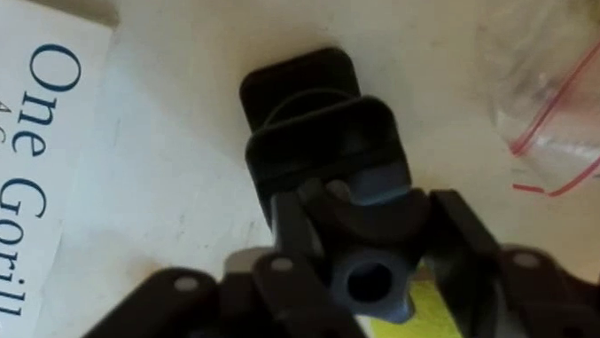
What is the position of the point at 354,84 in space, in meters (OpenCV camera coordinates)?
(0.020, -0.033, 0.251)

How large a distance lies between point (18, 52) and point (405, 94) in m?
0.149

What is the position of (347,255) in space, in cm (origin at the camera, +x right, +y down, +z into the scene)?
(1.1, 2.1, 15.7)

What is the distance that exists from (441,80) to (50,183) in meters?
0.160

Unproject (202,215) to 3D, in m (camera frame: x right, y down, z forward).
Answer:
(-0.042, 0.020, 0.276)

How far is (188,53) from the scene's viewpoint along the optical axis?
0.245 meters

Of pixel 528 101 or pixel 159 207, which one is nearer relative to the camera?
pixel 528 101

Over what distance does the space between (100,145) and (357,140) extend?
11.2 centimetres

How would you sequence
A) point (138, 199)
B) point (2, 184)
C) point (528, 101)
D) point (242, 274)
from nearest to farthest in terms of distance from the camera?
point (242, 274) → point (528, 101) → point (2, 184) → point (138, 199)

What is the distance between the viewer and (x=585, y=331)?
102mm

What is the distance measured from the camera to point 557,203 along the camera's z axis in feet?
0.982

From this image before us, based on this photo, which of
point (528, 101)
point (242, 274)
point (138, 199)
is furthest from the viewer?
point (138, 199)

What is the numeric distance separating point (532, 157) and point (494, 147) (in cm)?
9.4

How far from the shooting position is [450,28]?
25.7 cm

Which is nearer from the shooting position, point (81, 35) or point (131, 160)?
point (81, 35)

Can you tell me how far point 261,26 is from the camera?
9.63 inches

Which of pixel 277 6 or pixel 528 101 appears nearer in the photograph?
pixel 528 101

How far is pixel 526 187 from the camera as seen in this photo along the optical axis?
294mm

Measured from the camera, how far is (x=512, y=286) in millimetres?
120

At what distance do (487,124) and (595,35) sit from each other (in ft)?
0.352

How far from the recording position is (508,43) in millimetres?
183

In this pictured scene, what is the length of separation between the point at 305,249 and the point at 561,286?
48 mm

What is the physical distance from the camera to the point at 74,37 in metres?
0.223
